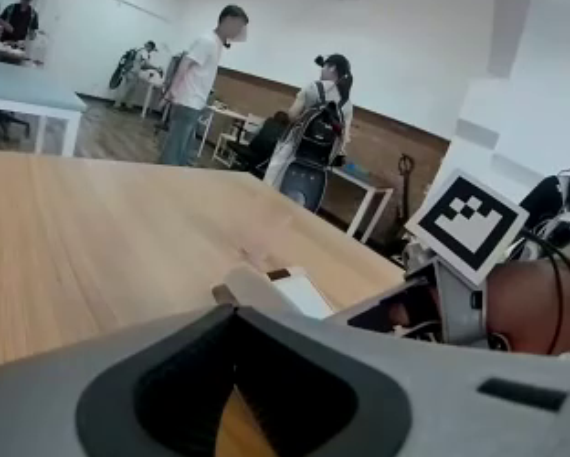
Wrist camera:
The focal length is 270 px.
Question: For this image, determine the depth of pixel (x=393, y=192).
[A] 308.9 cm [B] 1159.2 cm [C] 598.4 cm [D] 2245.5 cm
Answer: [A]

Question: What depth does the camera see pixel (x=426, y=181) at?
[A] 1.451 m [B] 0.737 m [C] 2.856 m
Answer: [C]

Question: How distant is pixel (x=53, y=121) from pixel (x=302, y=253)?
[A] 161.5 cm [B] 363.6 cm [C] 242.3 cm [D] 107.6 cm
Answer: [B]

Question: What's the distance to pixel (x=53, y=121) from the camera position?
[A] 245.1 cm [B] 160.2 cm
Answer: [A]

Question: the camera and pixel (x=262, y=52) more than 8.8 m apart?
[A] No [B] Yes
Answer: [A]

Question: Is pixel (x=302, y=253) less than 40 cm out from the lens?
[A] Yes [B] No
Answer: [B]

